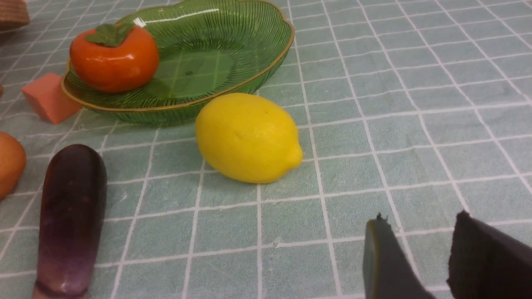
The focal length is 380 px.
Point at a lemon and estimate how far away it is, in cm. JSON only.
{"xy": [247, 137], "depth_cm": 26.2}
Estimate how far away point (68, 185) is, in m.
0.27
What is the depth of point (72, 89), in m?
0.38
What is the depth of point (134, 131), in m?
0.38
